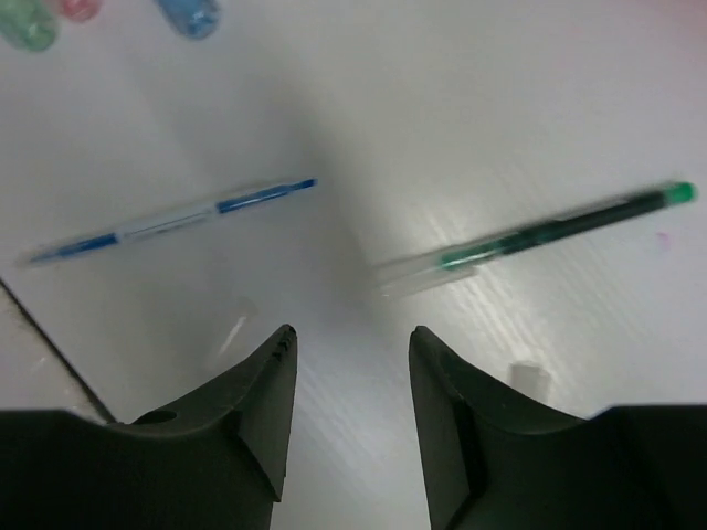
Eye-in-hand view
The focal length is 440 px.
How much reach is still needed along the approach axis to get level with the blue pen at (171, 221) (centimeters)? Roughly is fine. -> 7
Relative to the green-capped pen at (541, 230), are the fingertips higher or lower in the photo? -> lower
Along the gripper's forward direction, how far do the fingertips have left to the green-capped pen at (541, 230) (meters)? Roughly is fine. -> 0.06
